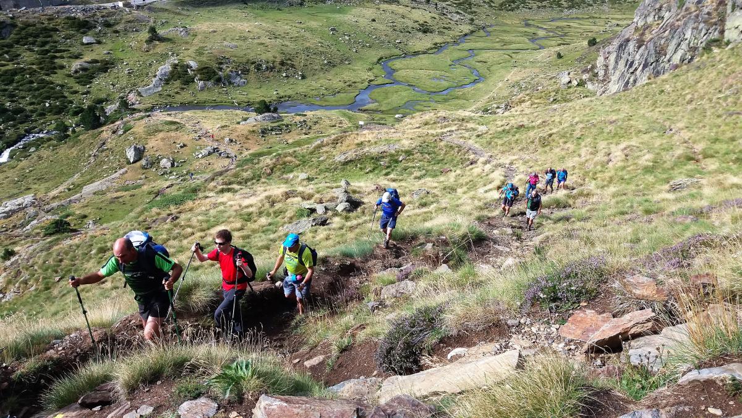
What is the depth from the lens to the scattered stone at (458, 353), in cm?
528.1
